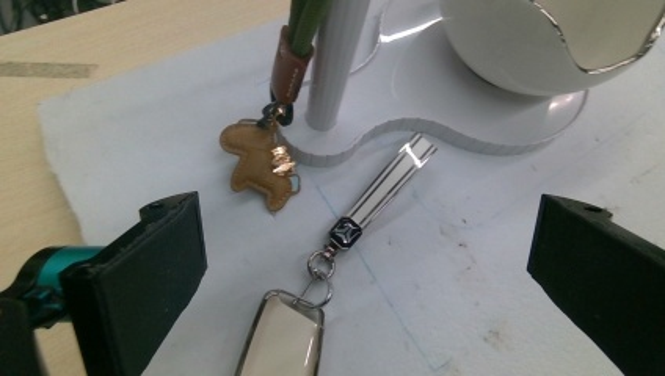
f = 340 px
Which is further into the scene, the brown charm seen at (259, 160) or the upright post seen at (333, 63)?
The brown charm, I'd say.
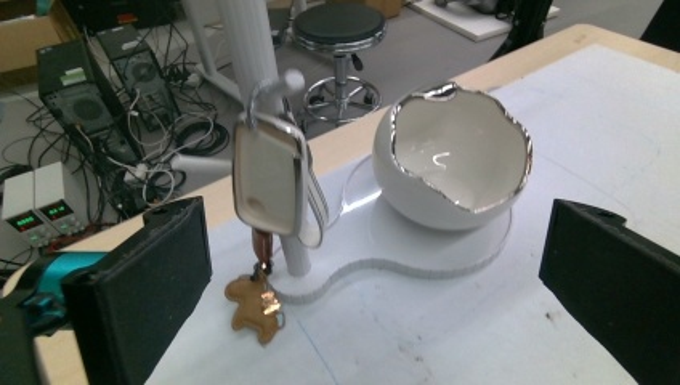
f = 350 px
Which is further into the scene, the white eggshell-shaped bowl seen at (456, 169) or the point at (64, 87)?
The point at (64, 87), I'd say.
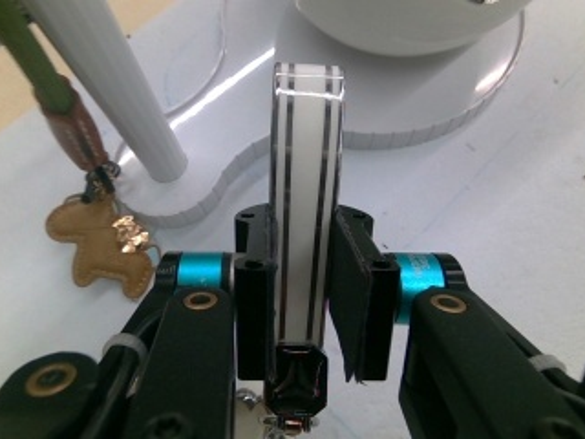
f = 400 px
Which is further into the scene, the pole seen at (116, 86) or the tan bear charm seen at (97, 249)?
The tan bear charm, I'd say.
